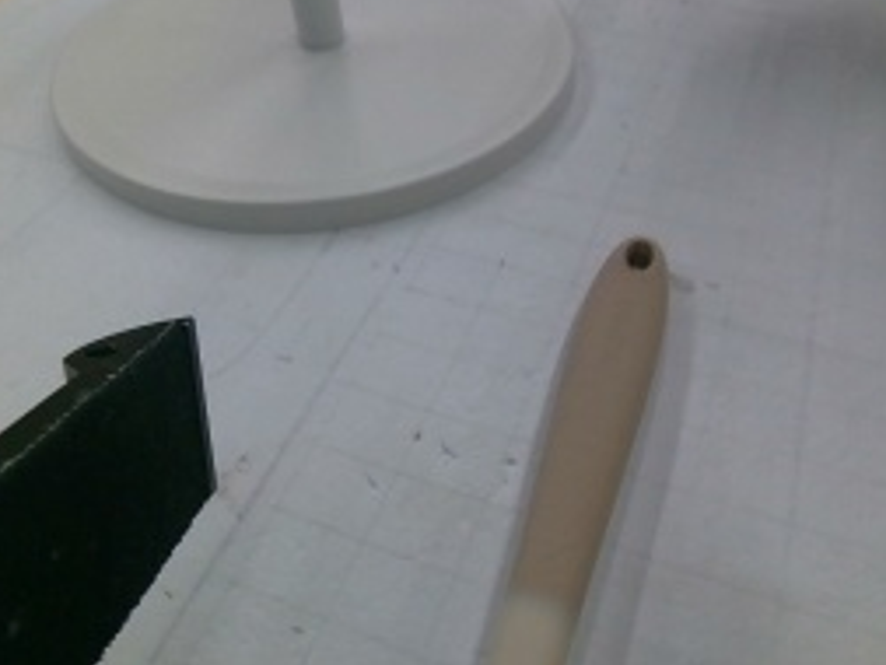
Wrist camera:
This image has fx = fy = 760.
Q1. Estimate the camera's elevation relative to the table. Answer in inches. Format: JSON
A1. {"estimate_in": 6.8}

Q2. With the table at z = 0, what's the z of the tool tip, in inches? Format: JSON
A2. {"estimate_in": 3.2}

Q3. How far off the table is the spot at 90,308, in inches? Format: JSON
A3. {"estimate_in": 0.0}

